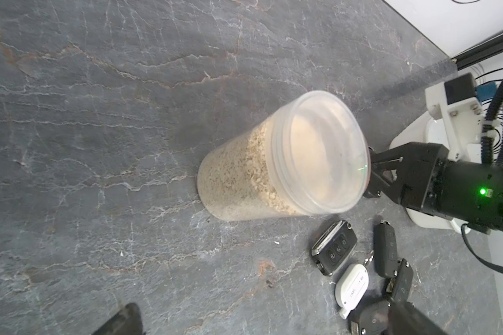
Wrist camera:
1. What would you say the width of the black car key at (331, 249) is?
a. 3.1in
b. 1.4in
b. 1.4in
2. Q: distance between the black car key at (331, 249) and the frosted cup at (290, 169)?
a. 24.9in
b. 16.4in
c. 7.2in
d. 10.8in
c. 7.2in
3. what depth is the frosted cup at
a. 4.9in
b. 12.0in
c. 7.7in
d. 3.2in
a. 4.9in
